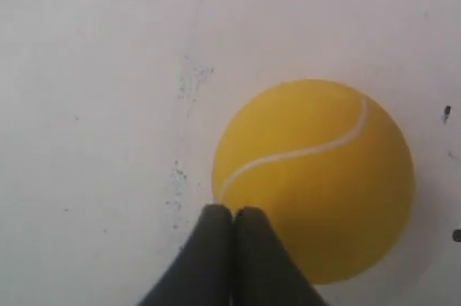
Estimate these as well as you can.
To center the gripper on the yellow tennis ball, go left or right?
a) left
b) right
b
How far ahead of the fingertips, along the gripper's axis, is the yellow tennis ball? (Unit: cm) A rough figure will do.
3 cm
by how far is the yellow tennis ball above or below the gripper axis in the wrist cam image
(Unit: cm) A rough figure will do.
Up: 1 cm
